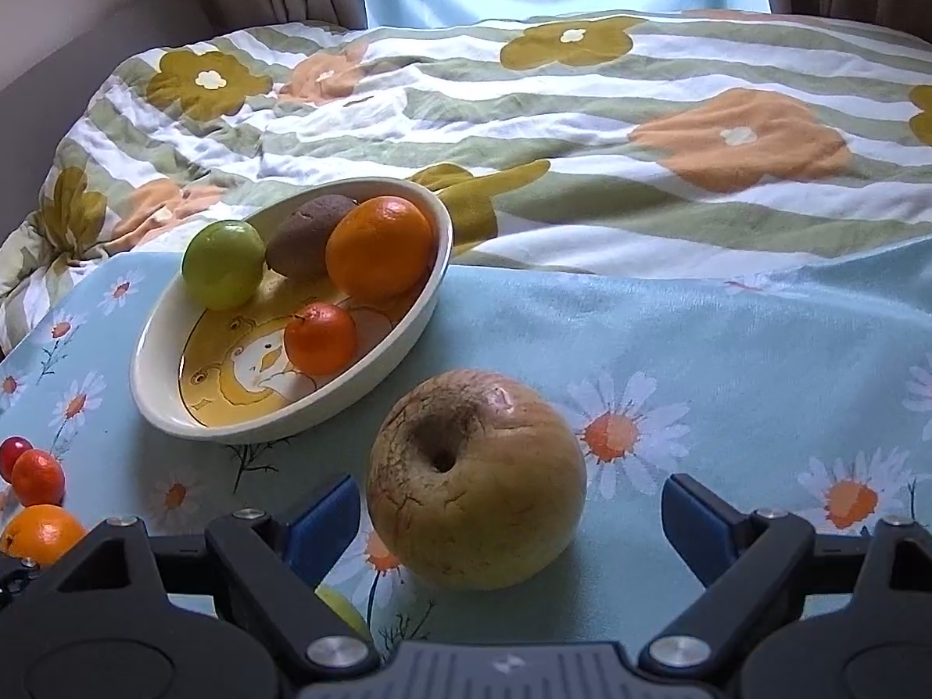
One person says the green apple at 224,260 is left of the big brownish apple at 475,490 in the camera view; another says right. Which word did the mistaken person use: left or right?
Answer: right
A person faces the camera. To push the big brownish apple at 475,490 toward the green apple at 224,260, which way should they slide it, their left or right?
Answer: right
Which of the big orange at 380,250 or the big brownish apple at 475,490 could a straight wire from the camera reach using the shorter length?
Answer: the big brownish apple
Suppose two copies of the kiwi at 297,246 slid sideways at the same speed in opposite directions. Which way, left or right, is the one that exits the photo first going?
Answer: left
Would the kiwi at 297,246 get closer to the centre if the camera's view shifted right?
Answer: no
